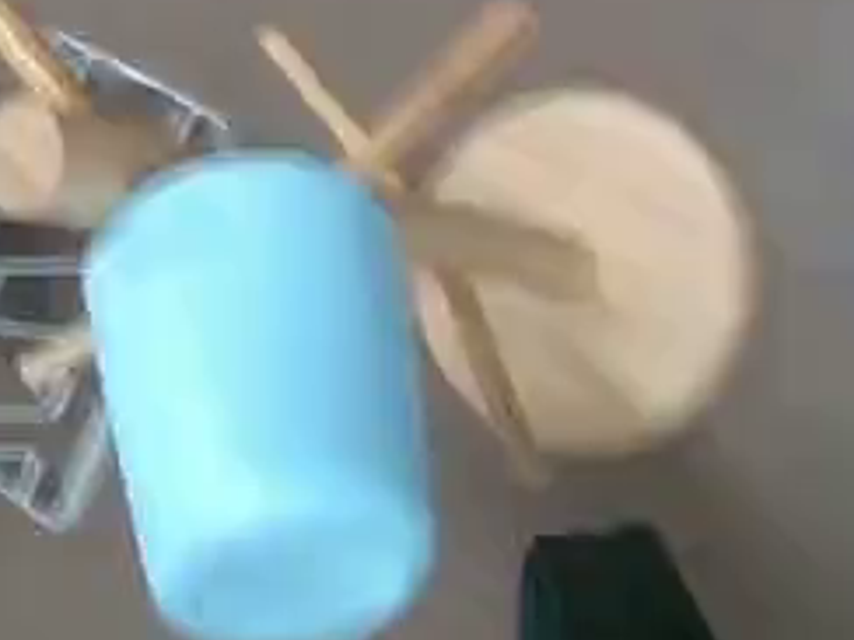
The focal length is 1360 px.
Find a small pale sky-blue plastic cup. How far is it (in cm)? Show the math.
Position in the image: (250, 274)
Edge pixels: (115, 432), (418, 379)
Size in pixels = sqrt((418 - 115)**2 + (432 - 379)**2) = 308 px
Actual size ~ 6.3 cm
Depth = focal length * actual size / size in pixels = 1360 * 6.3 / 308 = 27.8 cm
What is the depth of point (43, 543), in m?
0.70
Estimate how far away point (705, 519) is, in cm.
53.5
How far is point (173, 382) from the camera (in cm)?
26.6
